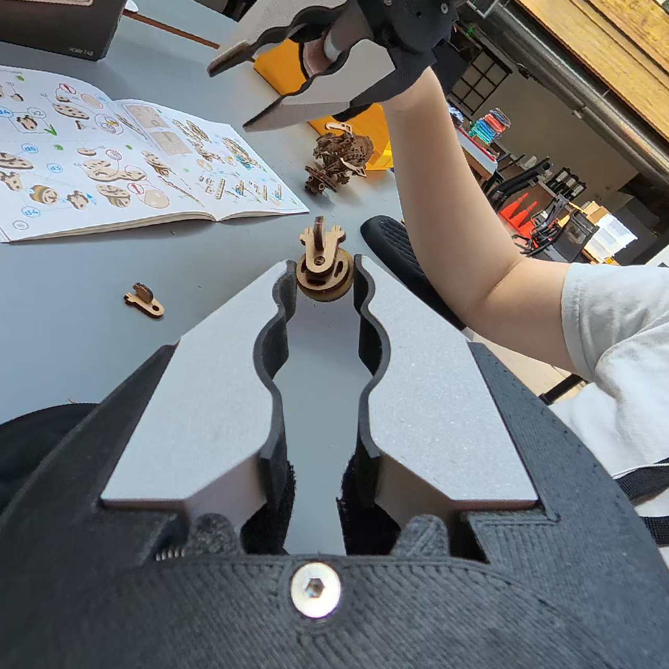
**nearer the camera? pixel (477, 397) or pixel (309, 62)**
Pixel (477, 397).

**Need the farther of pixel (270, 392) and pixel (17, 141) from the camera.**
Pixel (17, 141).

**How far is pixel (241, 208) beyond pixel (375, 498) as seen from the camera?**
26.4 centimeters.

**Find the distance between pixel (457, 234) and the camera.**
39.3 centimeters.

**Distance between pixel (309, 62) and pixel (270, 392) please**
29.2 centimeters.

